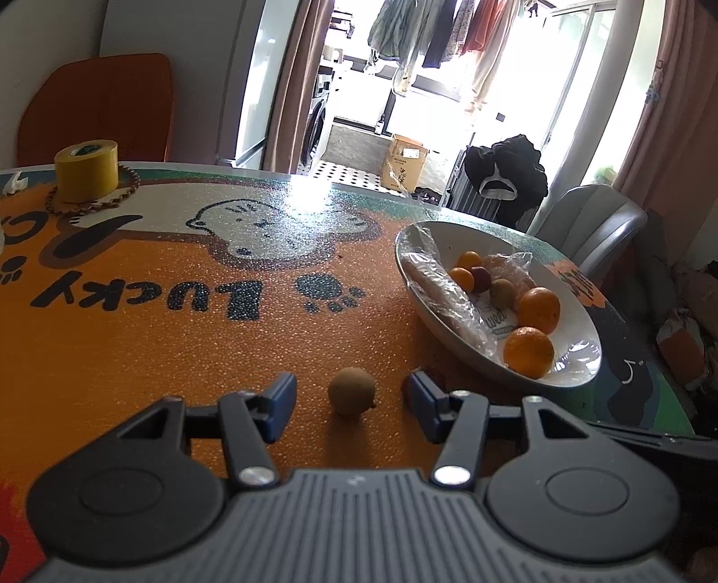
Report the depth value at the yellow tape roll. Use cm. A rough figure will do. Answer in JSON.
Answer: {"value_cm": 24}
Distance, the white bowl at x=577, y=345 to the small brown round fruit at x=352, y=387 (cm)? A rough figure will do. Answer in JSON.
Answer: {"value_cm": 21}
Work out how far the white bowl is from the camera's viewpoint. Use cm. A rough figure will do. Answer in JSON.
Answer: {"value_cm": 25}
